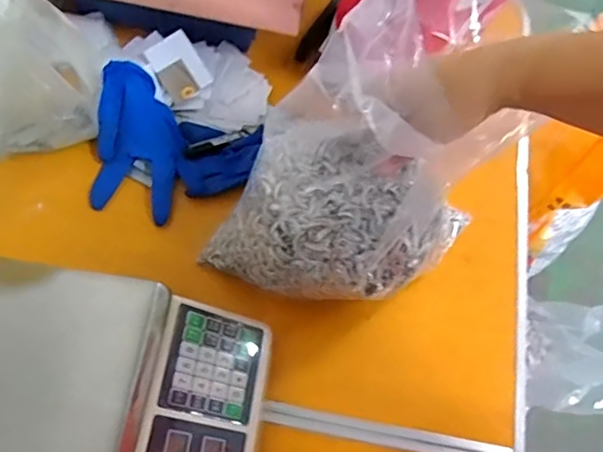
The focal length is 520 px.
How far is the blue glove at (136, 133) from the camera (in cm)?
56.9
